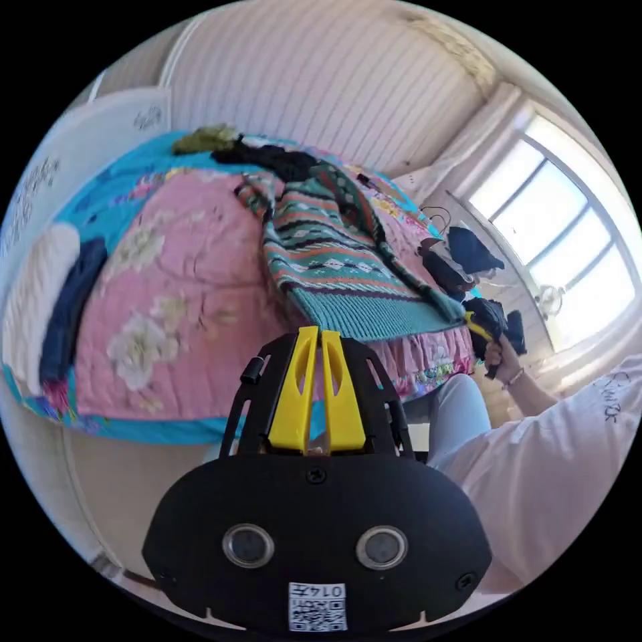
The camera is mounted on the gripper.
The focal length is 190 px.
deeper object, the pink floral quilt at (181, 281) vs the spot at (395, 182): spot at (395, 182)
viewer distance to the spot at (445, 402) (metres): 0.542
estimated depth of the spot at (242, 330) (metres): 0.314
